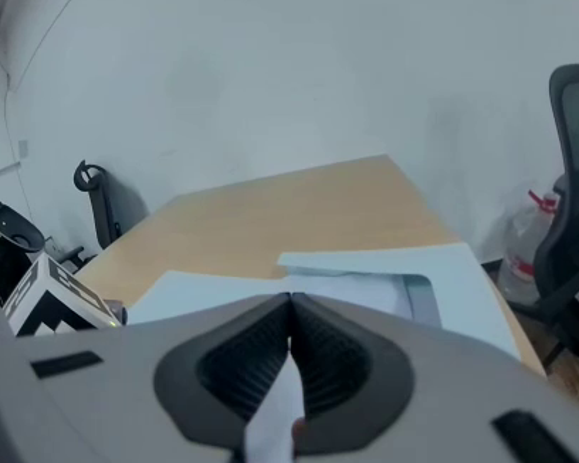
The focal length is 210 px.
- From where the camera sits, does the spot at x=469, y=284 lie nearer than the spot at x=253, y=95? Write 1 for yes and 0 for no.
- 1
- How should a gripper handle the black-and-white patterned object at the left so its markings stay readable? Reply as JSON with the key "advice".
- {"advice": "Grip it gently by its edges and avoid scratching or covering the printed pattern."}
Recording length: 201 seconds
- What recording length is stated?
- 201 seconds
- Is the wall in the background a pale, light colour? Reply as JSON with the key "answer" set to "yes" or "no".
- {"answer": "yes"}
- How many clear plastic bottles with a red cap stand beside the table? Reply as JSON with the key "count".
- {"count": 1}
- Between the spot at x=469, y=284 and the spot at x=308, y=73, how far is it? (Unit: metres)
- 0.742 m
